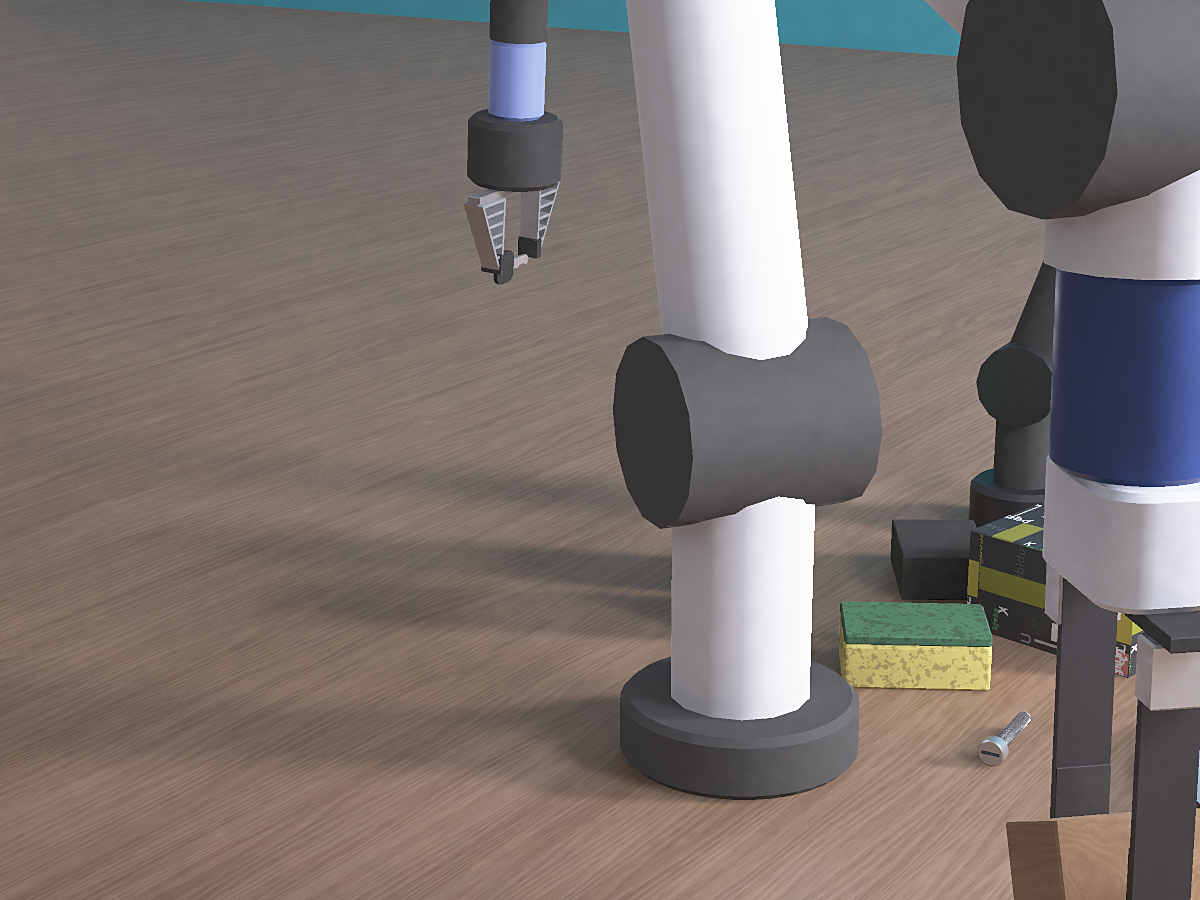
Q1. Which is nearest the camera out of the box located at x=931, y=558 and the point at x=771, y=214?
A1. The point at x=771, y=214 is nearer.

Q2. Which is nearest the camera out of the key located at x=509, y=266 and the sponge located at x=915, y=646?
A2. The sponge is nearer.

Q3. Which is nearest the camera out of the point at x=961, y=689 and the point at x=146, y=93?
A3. The point at x=961, y=689 is nearer.

